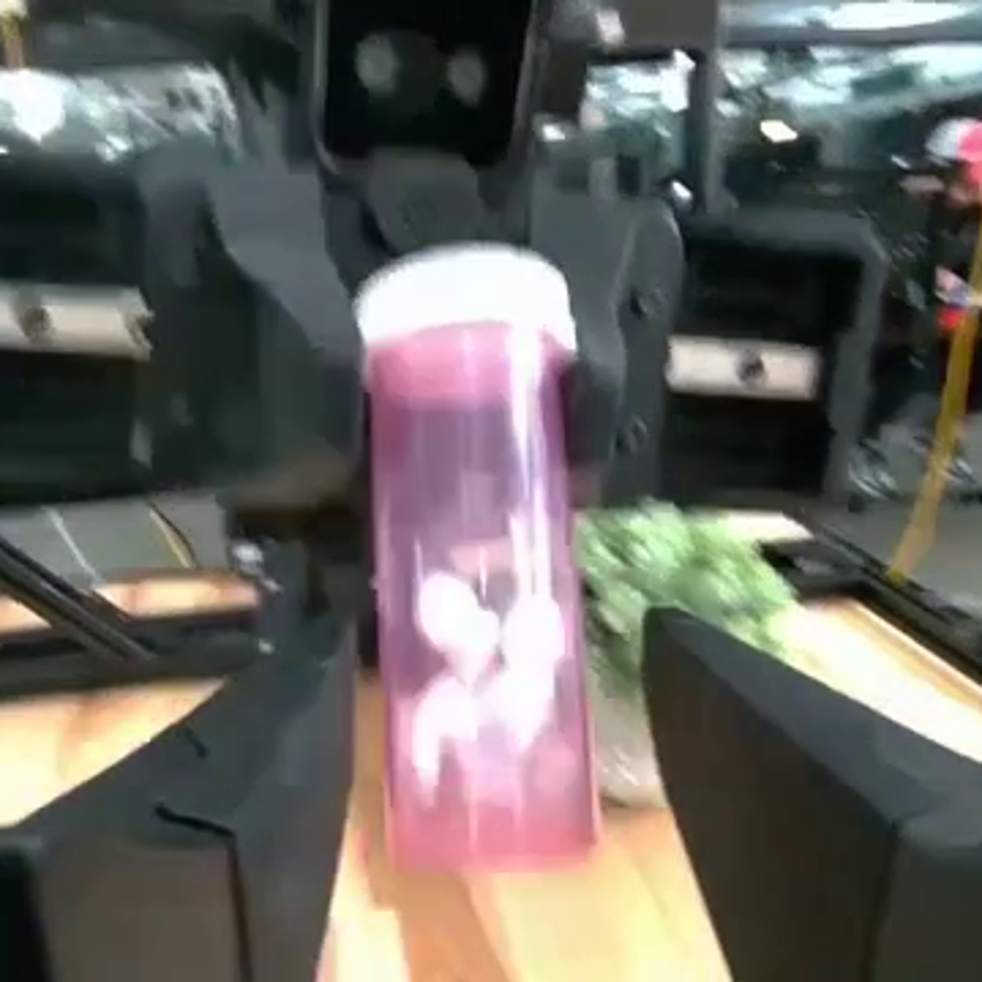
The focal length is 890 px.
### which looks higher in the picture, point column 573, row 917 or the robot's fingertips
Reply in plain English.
In the picture, the robot's fingertips appear higher than point column 573, row 917.

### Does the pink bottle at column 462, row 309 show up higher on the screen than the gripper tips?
Yes.

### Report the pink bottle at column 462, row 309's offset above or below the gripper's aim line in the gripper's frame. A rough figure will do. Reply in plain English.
It's 4 cm up in the gripper's frame.

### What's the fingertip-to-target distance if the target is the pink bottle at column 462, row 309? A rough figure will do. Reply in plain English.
Roughly 4 cm.

